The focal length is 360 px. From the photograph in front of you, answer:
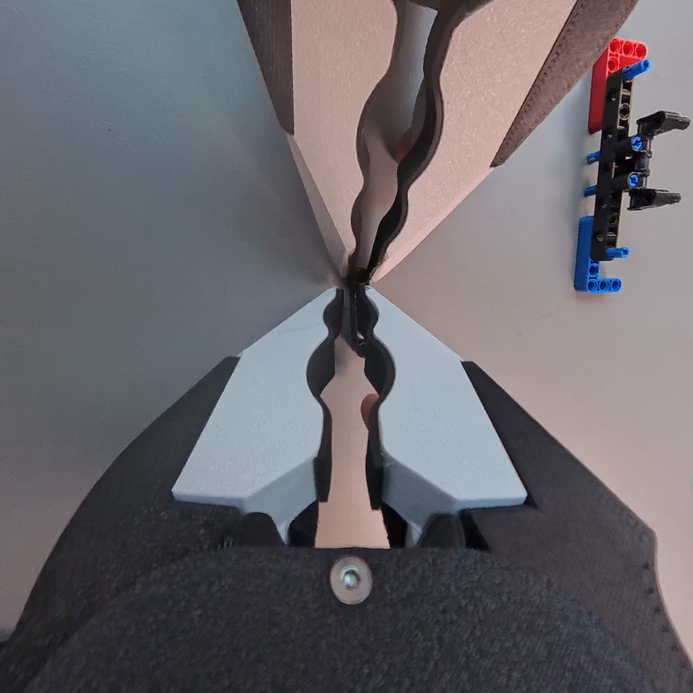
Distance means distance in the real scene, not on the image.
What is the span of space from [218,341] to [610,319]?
0.680ft

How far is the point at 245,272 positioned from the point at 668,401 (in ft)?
0.86

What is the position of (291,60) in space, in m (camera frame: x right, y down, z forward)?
(-0.014, -0.071, 0.086)

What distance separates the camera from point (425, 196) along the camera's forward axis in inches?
4.45

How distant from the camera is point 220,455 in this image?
7.2 centimetres

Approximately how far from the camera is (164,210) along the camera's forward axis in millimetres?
136

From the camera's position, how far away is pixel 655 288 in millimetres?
204

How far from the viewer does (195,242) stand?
14.1 centimetres

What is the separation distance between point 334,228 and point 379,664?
0.11m

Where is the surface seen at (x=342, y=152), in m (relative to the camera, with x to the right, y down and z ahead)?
(-0.001, -0.058, 0.103)

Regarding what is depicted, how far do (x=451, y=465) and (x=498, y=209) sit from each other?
0.475 ft

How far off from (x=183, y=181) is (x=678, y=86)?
10.03 inches

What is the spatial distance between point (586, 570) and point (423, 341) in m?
0.06

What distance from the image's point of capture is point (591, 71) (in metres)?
0.17

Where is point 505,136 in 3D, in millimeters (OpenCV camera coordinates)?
(45, -60, 99)

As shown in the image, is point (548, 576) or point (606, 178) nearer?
point (548, 576)

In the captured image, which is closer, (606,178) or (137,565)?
(137,565)

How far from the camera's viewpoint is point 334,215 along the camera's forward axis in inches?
4.71

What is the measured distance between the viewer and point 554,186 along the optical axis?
0.575ft

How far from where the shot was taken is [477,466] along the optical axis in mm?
70

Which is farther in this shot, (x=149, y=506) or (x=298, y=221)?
(x=298, y=221)
